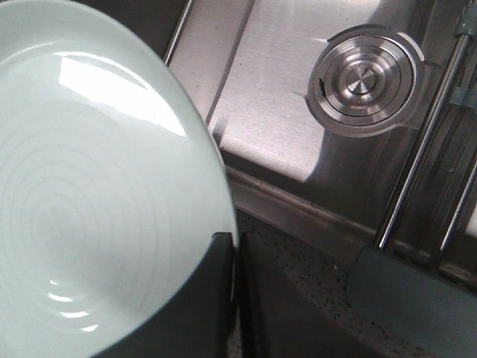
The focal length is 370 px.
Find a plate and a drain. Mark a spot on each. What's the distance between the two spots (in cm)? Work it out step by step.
Plate: at (115, 197), depth: about 14.8 cm
Drain: at (363, 76), depth: about 42.3 cm
Gap across the image: about 22.2 cm
Depth gap = 42.3 - 14.8 = 27.5 cm
Total distance = sqrt(gap across the image^2 + depth gap^2) = sqrt(22.2^2 + 27.5^2) = 35.3 cm
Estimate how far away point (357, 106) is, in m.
0.423
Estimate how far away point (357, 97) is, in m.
0.424
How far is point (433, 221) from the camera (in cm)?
38.1
